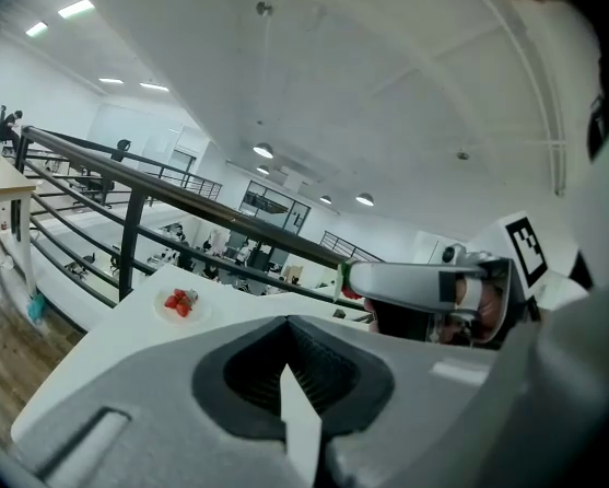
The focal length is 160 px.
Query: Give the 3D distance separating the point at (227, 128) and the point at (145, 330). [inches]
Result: 228.5
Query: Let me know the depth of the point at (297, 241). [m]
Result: 0.708
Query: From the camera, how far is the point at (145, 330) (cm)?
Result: 23.7
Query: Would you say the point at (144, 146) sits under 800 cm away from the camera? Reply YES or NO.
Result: YES
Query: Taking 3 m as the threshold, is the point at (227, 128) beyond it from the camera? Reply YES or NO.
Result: YES
